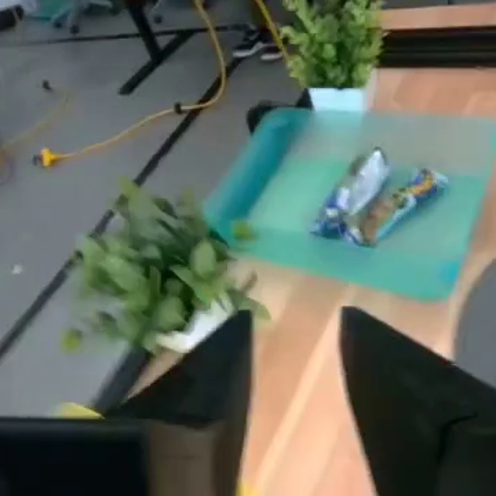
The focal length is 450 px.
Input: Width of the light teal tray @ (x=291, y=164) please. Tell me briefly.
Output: Measured across, the light teal tray @ (x=291, y=164) comes to 0.262 metres.
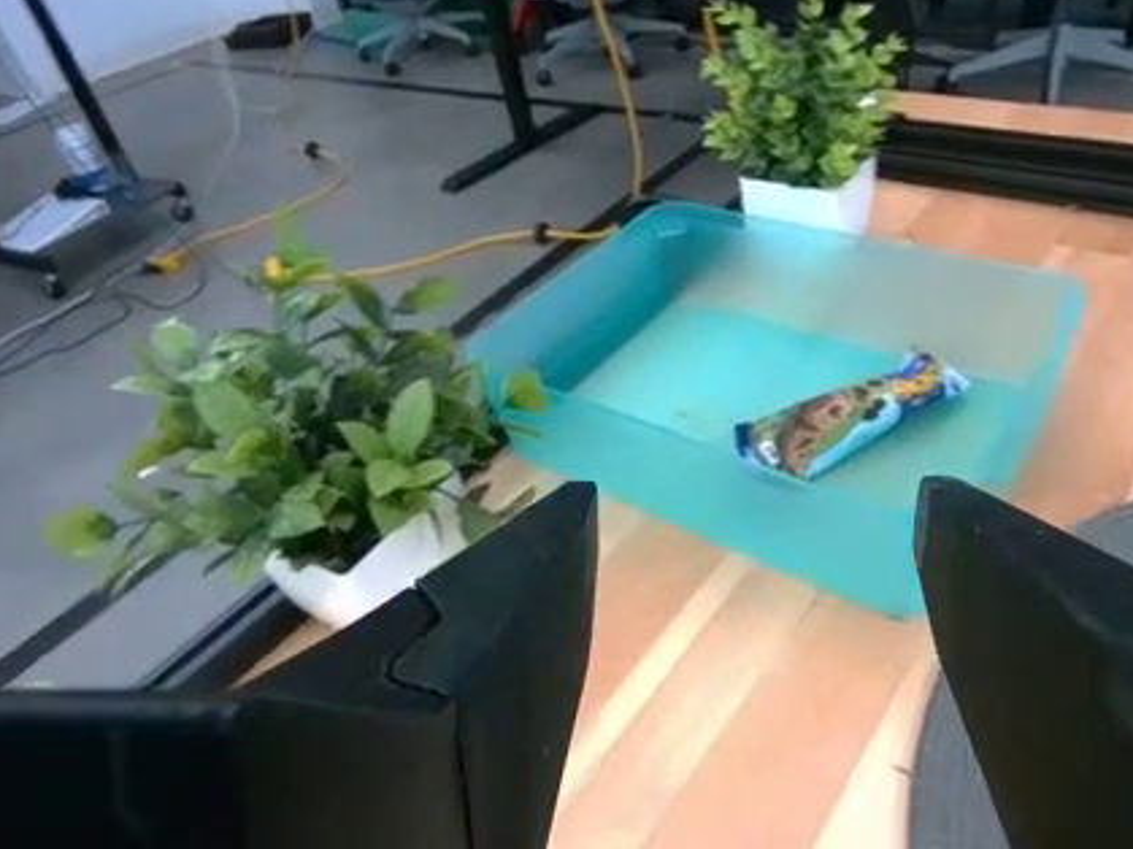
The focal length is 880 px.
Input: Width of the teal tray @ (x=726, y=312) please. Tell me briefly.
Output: Measured across, the teal tray @ (x=726, y=312) comes to 0.265 metres.
